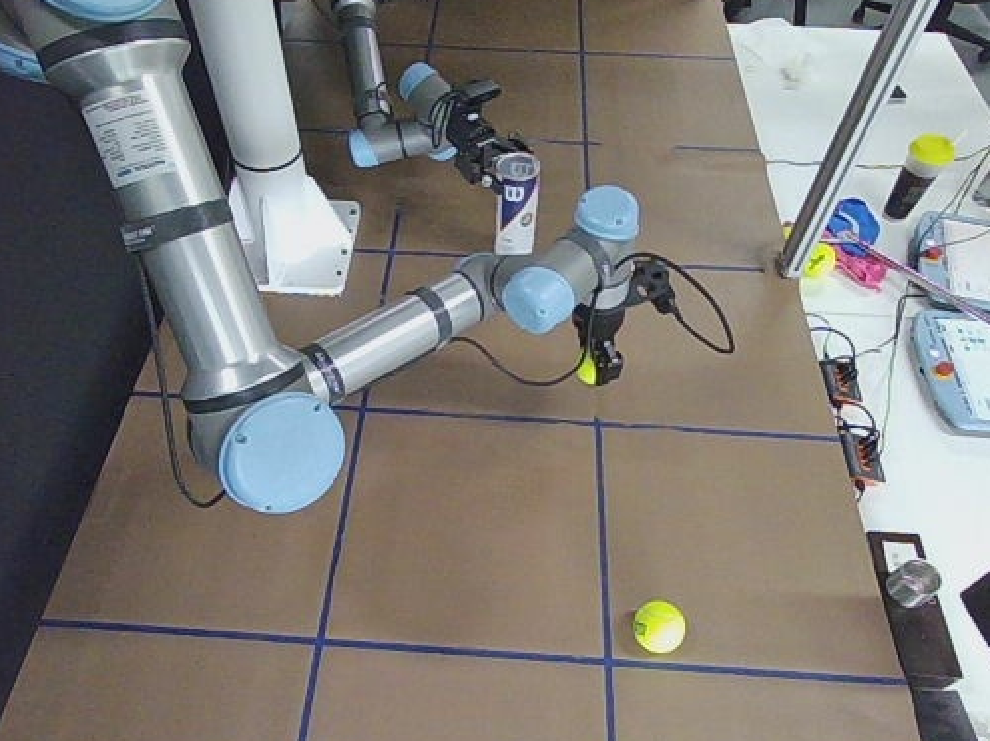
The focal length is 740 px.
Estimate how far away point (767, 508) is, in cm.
114.8
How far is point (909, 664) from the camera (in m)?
1.028
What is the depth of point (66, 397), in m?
1.234
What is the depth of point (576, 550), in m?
1.106
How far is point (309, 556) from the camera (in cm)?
109.8
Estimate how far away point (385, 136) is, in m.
1.469
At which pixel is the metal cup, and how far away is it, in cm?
(909, 584), 108.0 cm
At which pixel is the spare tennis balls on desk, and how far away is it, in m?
(823, 259), 1.550 m
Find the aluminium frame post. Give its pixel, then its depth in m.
(915, 6), 1.021 m
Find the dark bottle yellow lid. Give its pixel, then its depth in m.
(929, 152), 1.562 m
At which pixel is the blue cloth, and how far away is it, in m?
(853, 224), 1.676 m
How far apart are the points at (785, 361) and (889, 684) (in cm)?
57.2
